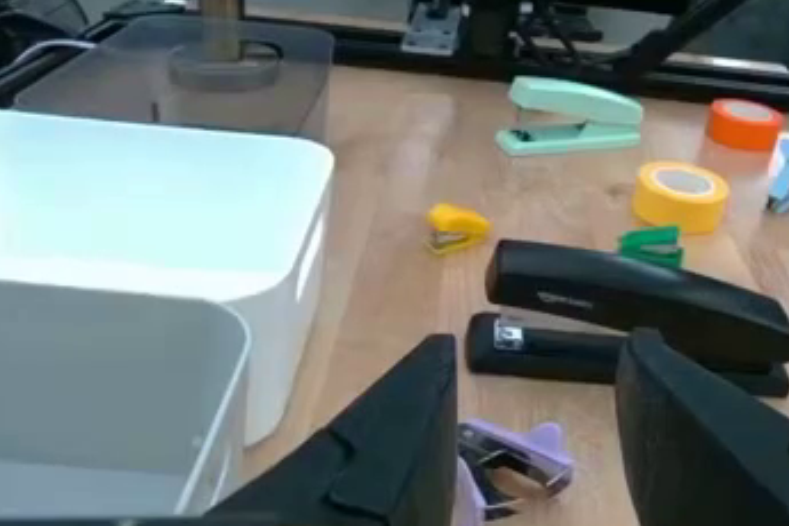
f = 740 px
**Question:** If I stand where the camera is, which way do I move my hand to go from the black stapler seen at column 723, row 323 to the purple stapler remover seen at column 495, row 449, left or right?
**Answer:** Left.

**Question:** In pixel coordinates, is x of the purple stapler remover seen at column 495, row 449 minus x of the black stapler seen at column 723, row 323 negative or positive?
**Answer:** Negative.

